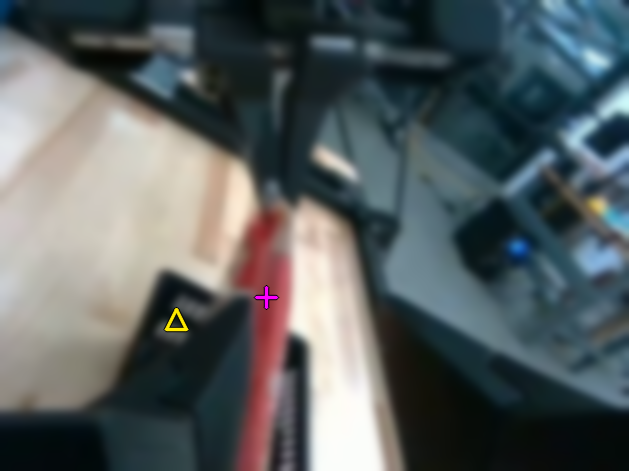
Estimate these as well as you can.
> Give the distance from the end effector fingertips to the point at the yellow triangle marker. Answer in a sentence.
From the end effector fingertips to the point at the yellow triangle marker it is 20.3 centimetres.
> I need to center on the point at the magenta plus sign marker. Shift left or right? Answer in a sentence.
For alignment with the point at the magenta plus sign marker, the direction of travel is left.
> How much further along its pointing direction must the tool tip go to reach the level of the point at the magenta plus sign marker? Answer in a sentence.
The forward offset of the point at the magenta plus sign marker from the gripper's fingertips along the gripper's pointing direction is 5.4 centimetres.
